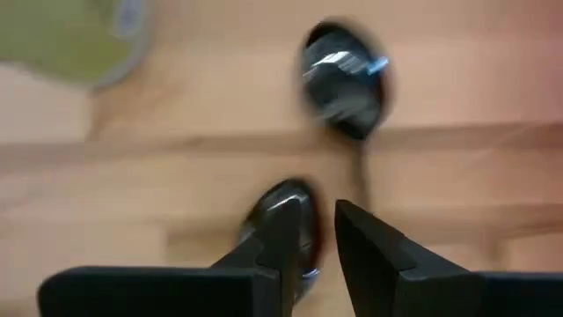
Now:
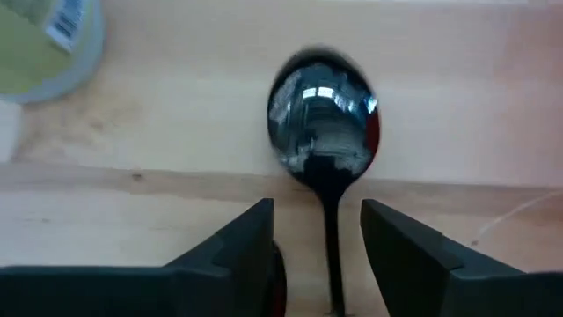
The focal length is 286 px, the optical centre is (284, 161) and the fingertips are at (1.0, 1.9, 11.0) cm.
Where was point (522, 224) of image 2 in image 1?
[503, 153]
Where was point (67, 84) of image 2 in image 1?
[126, 68]
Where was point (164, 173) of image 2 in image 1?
[215, 137]
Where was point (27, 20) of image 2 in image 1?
[102, 22]
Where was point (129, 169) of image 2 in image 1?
[187, 136]
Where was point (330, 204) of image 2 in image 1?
[354, 151]
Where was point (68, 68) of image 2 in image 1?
[127, 55]
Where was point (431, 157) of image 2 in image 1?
[436, 105]
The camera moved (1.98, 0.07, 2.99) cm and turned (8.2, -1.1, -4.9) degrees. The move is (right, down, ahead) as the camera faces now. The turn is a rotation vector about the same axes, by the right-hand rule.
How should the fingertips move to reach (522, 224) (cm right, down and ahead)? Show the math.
Same point in image 1: (503, 153)
Lens distortion: small, but the shift is too small to rely on once the turn is undone
Depth by eye ~ 12.6 cm
Right of the camera ~ 10.7 cm
Down from the camera ~ 2.8 cm
Offset = (right, down, depth) - fingertips = (10.7, 2.8, 12.6) - (1.0, 1.9, 11.0) = (9.7, 0.9, 1.6) cm
Would the fingertips close on that exact spot? no
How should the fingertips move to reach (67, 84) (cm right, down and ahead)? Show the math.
Same point in image 1: (126, 68)
Lens distortion: small
Corrected for the turn = (126, 68) rotated by (-8.2, 1.1, 4.9) degrees = (145, 100)
Shift in x = 145 - 67 = 78 px
Pixels from centre = 145 - 284 = -139 px
Depth = (focal length * move right - pixels from centre * move ahead) / shift = (286 * 1.98 - (-139) * 2.99) / 78 = (566.28 - (-415.61)) / 78 = 981.89 / 78 = 12.6 cm
Right of the camera ~ -9.7 cm
Down from the camera ~ -3.5 cm
Offset = (right, down, depth) - fingertips = (-9.7, -3.5, 12.6) - (1.0, 1.9, 11.0) = (-10.7, -5.4, 1.6) cm
Would the fingertips close on that exact spot? no
